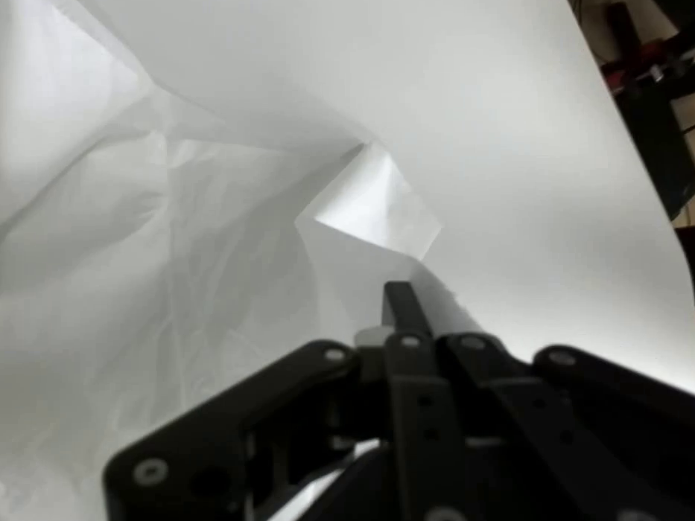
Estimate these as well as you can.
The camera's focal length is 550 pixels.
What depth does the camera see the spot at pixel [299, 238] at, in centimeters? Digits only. 27.2
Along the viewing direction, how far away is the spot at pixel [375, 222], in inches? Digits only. 11.7
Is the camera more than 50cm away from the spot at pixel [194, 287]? no
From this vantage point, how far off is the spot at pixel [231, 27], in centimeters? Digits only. 27.2
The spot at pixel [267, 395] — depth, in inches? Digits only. 4.1
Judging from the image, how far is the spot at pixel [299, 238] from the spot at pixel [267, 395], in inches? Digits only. 6.8
